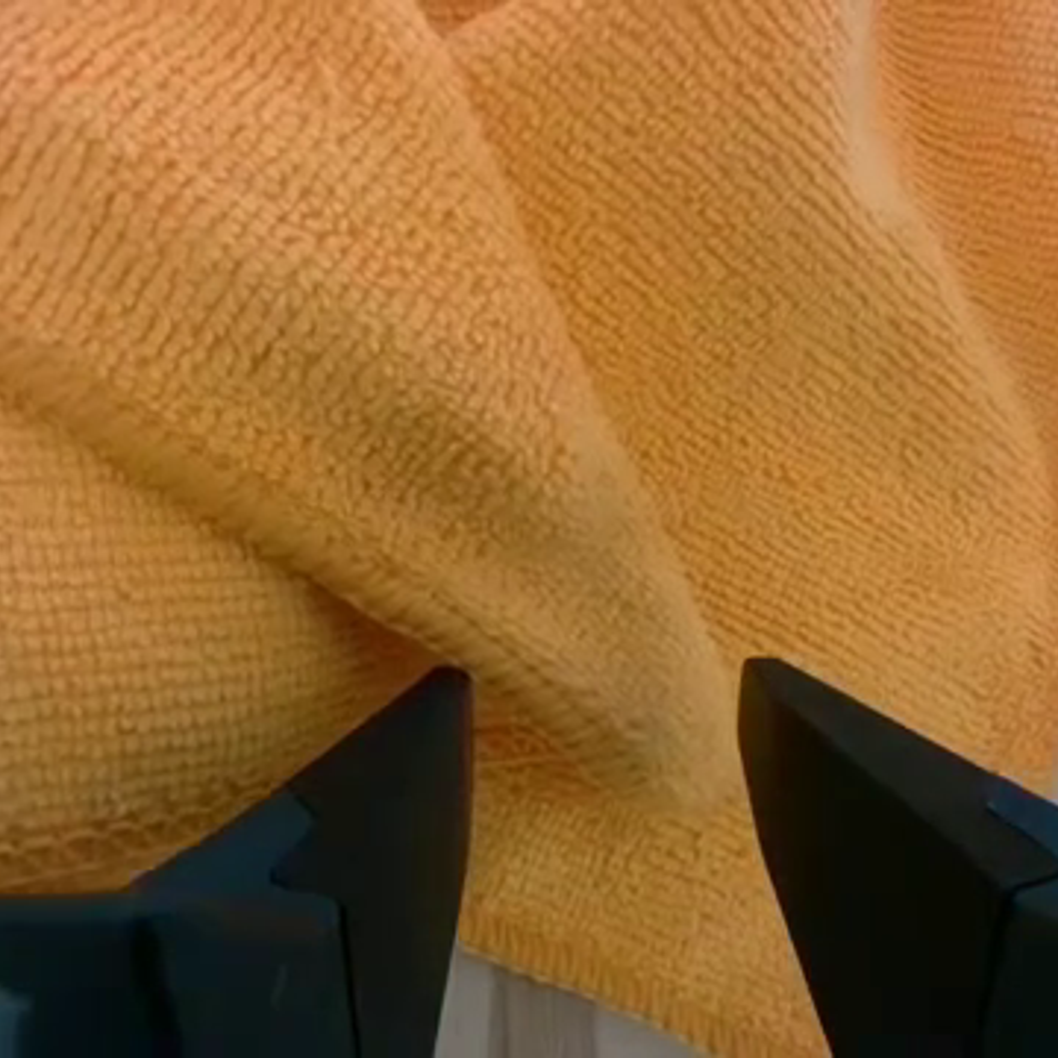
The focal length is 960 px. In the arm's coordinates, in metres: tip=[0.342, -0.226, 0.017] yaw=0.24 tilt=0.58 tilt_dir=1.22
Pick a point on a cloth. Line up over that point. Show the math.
Cloth: at (542, 342)
Where the gripper would land: (599, 704)
Offset right in the image: about -0.010 m
Offset up in the image: about 0.039 m
Image right, in the arm's axes = (cos(yaw), sin(yaw)) = (cos(0.24), sin(0.24)) = (0.971, 0.238)
Image up, in the arm's axes = (-sin(yaw), cos(yaw)) = (-0.238, 0.971)
Move = offset right * image right + offset up * image up = -0.010 * (0.971, 0.238) + 0.039 * (-0.238, 0.971) = (-0.019, 0.035) m
Target = tip + move = (0.342, -0.226) + (-0.019, 0.035) = (0.323, -0.191) m
Distance to move = sqrt((-0.019)^2 + 0.035^2) = 0.040 m
Lined up to begin with (within 0.02 m)? 0.040 >= 0.02, so no
